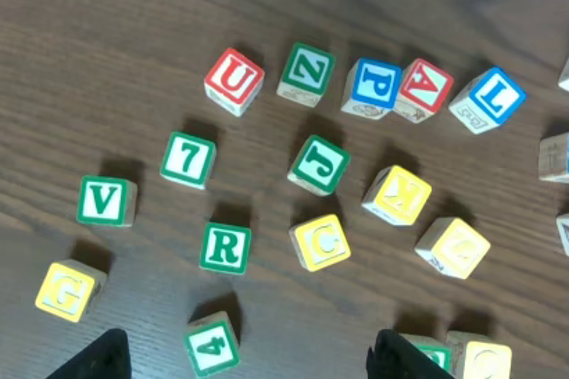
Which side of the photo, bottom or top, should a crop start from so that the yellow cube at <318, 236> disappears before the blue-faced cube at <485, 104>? bottom
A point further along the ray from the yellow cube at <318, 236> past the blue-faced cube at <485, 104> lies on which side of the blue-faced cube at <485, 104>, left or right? right
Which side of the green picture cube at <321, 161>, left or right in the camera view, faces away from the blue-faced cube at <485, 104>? left
